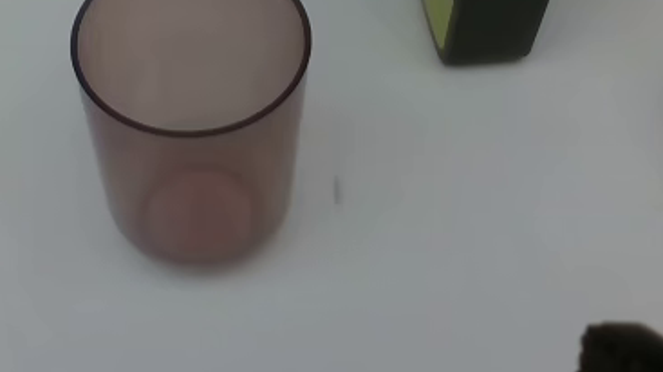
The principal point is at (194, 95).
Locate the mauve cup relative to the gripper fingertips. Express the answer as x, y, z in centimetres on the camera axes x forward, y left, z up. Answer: 25.1, 0.5, 2.6
